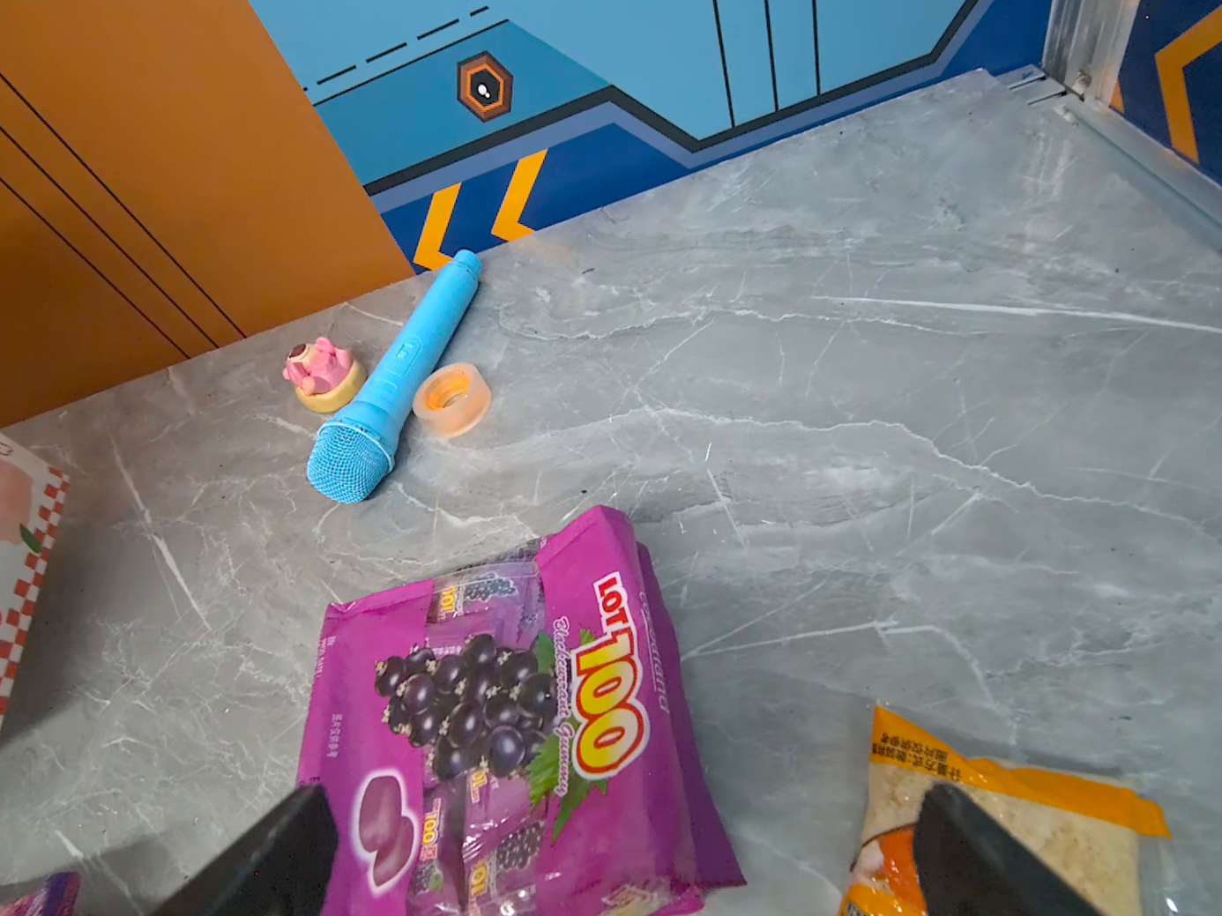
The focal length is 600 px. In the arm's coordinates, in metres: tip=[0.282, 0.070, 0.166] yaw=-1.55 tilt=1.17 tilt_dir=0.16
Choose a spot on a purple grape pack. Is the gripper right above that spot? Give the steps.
Purple grape pack: pixel (497, 748)
Where the gripper would land: (754, 912)
Gap right in the image ≈ -0.077 m
Gap up in the image ≈ 0.043 m
Image right, in the arm's axes = (cos(yaw), sin(yaw)) = (cos(-1.55), sin(-1.55)) = (0.021, -1.000)
Image up, in the arm's axes = (-sin(yaw), cos(yaw)) = (1.000, 0.021)
Move = gap right · image right + gap up · image up = -0.077 · (0.021, -1.000) + 0.043 · (1.000, 0.021) = (0.041, 0.078) m
Target = tip + move = (0.282, 0.070) + (0.041, 0.078) = (0.323, 0.148) m
Length of the move = √(0.041² + 0.078²) = 0.088 m
Lined up (within 0.02 m)? 0.088 ≥ 0.02, so no
